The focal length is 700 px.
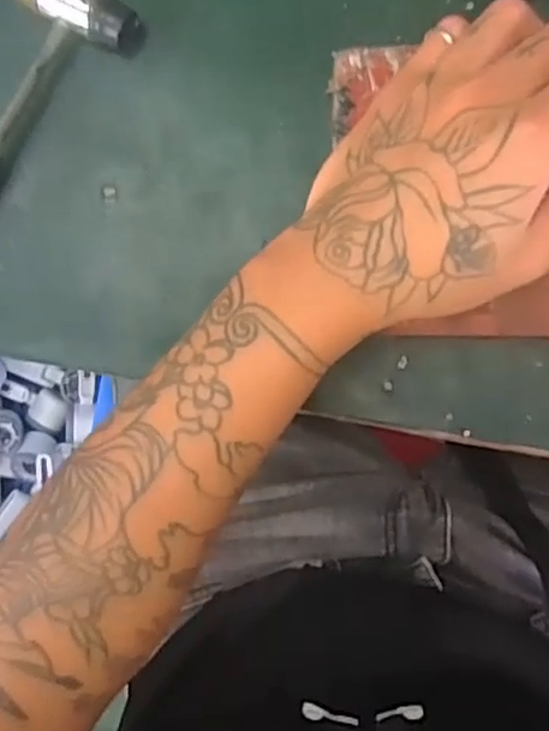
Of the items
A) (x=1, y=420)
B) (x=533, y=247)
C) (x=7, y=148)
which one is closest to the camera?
(x=533, y=247)

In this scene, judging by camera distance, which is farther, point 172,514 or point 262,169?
point 262,169

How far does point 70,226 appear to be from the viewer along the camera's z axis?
35.5 cm

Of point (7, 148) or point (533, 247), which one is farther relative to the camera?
point (7, 148)

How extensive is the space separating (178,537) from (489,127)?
0.20 meters

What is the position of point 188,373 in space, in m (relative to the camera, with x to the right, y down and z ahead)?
(-0.035, 0.003, 0.284)

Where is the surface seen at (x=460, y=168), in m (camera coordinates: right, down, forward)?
(0.066, -0.070, 0.249)

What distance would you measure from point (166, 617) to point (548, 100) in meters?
0.25

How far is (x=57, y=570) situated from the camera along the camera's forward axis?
0.29m

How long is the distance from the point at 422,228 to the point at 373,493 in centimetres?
27.6

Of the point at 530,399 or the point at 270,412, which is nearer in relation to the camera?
the point at 270,412

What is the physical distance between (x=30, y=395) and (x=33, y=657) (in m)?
0.84

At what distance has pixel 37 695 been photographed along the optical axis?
28.9cm

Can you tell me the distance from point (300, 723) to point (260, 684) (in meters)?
0.04

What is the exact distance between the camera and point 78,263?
35.4cm

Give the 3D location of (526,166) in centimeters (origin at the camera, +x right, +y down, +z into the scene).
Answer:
(8.8, -6.9, 24.3)

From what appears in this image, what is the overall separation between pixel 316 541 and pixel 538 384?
0.20 metres

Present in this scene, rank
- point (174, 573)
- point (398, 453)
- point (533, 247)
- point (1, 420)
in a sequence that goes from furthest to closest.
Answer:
point (1, 420) → point (398, 453) → point (174, 573) → point (533, 247)

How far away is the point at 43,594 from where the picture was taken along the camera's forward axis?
0.28 metres

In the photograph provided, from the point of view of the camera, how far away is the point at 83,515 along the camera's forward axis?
0.942ft

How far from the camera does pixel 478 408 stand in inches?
14.14

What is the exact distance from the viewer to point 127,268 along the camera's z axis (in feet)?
1.16

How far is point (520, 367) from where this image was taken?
358 millimetres
